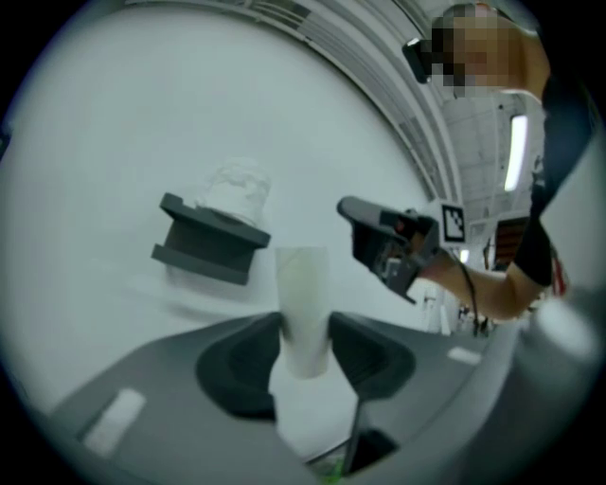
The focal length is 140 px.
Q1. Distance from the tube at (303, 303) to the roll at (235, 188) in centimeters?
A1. 18

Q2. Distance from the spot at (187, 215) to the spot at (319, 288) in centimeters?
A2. 19

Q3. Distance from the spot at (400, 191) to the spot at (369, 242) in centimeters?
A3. 84

